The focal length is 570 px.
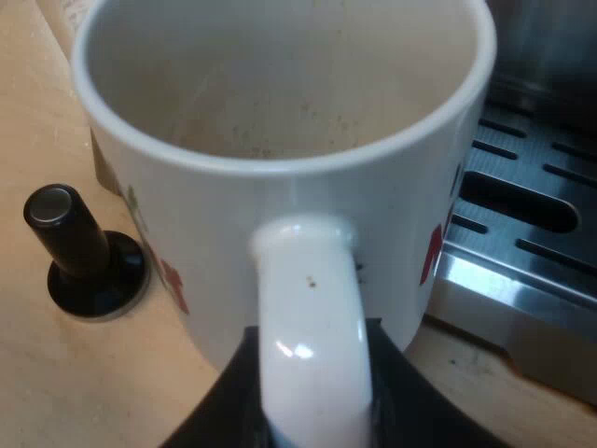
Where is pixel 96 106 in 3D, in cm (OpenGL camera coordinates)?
(-3.7, 2.3, -10.1)

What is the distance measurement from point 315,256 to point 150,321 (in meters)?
0.22

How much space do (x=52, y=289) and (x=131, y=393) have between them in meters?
0.07

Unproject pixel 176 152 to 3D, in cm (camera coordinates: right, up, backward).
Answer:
(-2.1, 1.3, -9.4)

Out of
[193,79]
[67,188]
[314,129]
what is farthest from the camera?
[67,188]

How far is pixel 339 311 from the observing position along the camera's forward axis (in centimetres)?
8.5

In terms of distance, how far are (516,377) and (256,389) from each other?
0.23 metres

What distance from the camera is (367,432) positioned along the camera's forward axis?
0.08 m

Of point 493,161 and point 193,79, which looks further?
point 493,161

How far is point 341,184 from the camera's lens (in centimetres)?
9.4

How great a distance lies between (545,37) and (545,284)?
4.79 inches

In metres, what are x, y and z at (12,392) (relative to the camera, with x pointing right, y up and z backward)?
(-0.140, -0.076, -0.274)

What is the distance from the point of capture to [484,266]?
0.25m

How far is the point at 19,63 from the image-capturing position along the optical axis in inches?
16.02

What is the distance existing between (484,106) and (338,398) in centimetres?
25.3

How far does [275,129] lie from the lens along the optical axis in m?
0.17

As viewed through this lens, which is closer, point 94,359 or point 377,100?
point 377,100

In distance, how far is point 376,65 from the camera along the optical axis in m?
0.15

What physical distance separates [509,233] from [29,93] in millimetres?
324

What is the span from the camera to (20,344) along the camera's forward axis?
0.944 ft

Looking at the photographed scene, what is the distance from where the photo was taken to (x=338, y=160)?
9.1 cm

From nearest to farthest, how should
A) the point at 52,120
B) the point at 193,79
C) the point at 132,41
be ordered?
the point at 132,41 < the point at 193,79 < the point at 52,120

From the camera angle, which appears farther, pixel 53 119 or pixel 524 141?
pixel 53 119
